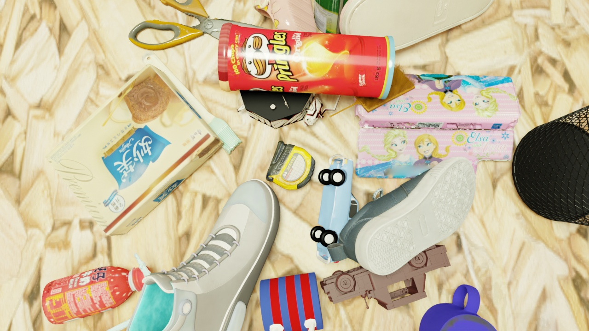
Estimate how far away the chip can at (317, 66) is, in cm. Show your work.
Edges: (218, 56), (394, 66)
Real size across the view ≈ 22.9 cm
Size in the image = √((394 − 218)² + (66 − 56)²) = 176 px
Focal length ≈ 420 px
Depth = focal length × real size / size in the image = 420 × 22.9 / 176 = 54.6 cm
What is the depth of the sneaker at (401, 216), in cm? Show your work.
Edges: (332, 260), (473, 166)
Real size across the view ≈ 23.0 cm
Size in the image = √((473 − 332)² + (260 − 166)²) = 169 px
Depth = focal length × real size / size in the image = 420 × 23.0 / 169 = 57.2 cm
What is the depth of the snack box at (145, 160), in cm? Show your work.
Edges: (81, 203), (190, 104)
Real size across the view ≈ 21.6 cm
Size in the image = √((190 − 81)² + (203 − 104)²) = 147 px
Depth = focal length × real size / size in the image = 420 × 21.6 / 147 = 61.7 cm
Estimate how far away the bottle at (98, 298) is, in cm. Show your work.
Edges: (41, 306), (144, 276)
Real size across the view ≈ 15.0 cm
Size in the image = √((144 − 41)² + (306 − 276)²) = 107 px
Depth = focal length × real size / size in the image = 420 × 15.0 / 107 = 58.9 cm
